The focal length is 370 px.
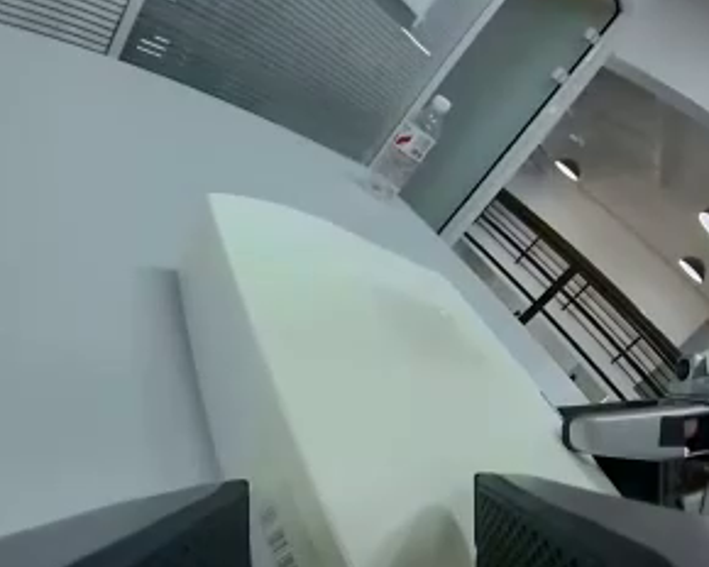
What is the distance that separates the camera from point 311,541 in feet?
0.29

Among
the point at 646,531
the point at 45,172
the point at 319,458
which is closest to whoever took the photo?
the point at 646,531

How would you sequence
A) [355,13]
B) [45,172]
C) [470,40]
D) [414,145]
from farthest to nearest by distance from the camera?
1. [470,40]
2. [355,13]
3. [414,145]
4. [45,172]

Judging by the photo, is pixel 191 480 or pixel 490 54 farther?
pixel 490 54

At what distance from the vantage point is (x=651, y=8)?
5.569ft

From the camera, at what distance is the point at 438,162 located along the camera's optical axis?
2126 mm

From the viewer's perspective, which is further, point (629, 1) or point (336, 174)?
point (629, 1)

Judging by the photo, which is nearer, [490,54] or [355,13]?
[355,13]

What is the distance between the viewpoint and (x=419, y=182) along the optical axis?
2181 millimetres

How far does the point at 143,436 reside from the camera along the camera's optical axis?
0.13 meters

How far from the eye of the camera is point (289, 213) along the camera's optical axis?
24.3 cm

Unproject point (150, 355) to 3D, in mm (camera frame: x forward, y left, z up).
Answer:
(166, 100, -34)

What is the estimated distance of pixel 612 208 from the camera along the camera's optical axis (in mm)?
4672

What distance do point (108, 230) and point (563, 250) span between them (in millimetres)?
2455

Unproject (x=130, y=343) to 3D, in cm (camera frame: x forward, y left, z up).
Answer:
(16.4, 10.9, -2.8)

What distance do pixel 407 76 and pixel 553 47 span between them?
116.8 centimetres

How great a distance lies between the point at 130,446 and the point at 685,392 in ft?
1.17

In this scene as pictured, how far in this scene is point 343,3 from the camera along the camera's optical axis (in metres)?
1.07

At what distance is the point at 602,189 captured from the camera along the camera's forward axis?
4.55 meters

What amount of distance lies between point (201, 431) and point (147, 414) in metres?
0.03

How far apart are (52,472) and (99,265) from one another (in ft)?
0.40

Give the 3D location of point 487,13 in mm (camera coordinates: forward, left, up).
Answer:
(1319, -550, 1151)

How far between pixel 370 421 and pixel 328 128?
1451 mm
